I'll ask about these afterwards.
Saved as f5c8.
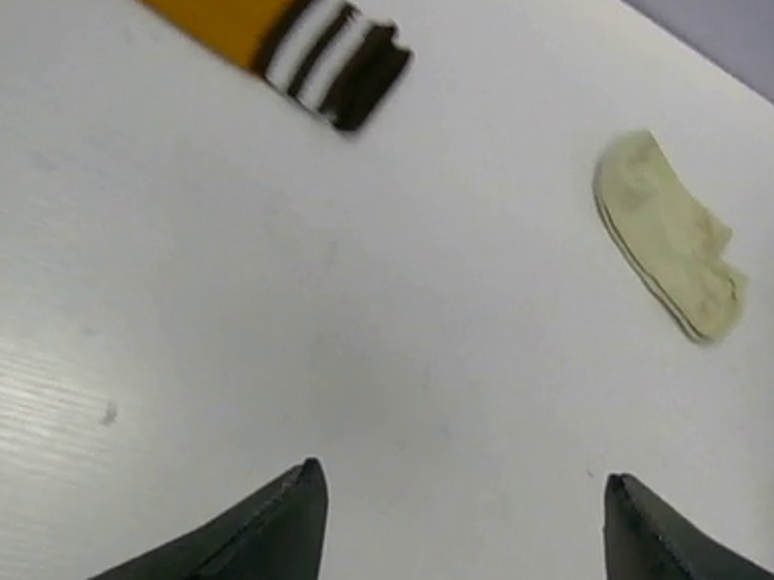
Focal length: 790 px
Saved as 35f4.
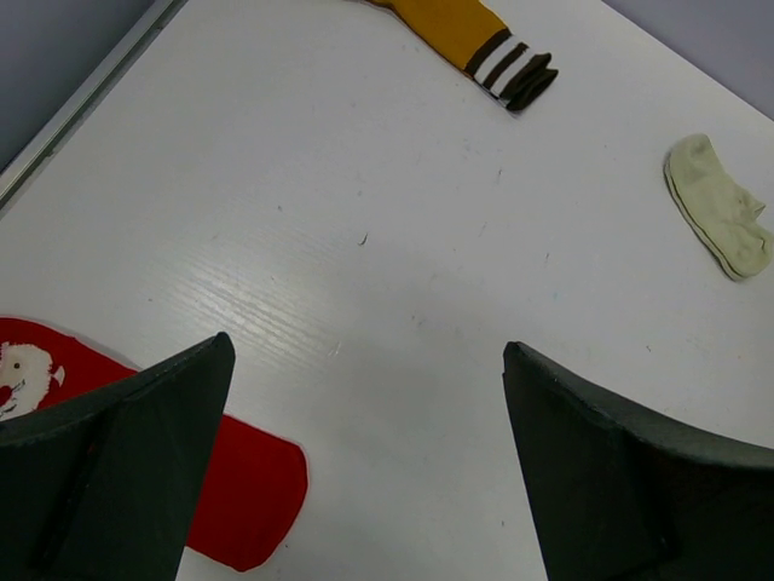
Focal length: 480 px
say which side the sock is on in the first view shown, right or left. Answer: Right.
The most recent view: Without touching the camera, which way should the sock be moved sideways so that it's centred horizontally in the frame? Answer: Right.
